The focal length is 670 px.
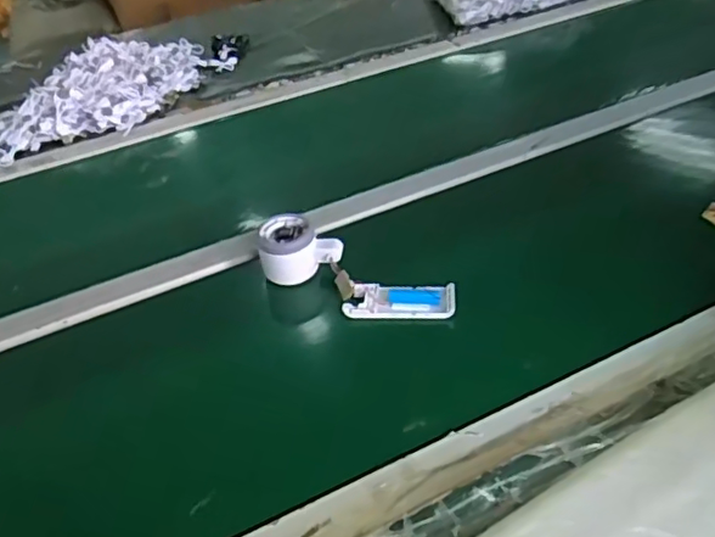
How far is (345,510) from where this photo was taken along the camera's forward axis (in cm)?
47.9

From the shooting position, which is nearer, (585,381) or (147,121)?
(585,381)

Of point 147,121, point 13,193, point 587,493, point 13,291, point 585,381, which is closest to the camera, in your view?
point 587,493

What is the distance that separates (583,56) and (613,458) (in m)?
1.00

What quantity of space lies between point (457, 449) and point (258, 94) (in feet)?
2.31

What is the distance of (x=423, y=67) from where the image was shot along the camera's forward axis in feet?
3.48

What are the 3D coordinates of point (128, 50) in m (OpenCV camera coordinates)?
(-0.367, -0.348, 1.077)

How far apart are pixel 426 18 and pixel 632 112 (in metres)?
0.49

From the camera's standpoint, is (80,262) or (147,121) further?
(147,121)

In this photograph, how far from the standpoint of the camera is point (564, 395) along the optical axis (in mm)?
546

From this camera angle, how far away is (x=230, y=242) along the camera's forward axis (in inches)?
29.10

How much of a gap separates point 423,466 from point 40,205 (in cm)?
59.9

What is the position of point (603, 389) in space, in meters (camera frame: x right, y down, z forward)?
(0.197, 0.096, 0.542)

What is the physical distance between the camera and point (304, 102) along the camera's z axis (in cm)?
102.3

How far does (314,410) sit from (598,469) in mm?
436

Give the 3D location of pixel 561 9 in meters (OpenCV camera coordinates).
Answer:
(0.357, -0.454, 1.194)

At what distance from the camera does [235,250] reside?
0.73 meters

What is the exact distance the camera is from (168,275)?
2.345 feet

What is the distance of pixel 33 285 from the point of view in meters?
0.73

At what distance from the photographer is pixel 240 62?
1.14 meters

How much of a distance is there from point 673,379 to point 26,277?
651mm

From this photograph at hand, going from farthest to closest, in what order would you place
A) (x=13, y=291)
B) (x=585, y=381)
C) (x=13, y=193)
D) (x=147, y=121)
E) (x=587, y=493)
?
(x=147, y=121) → (x=13, y=193) → (x=13, y=291) → (x=585, y=381) → (x=587, y=493)

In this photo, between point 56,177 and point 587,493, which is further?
point 56,177
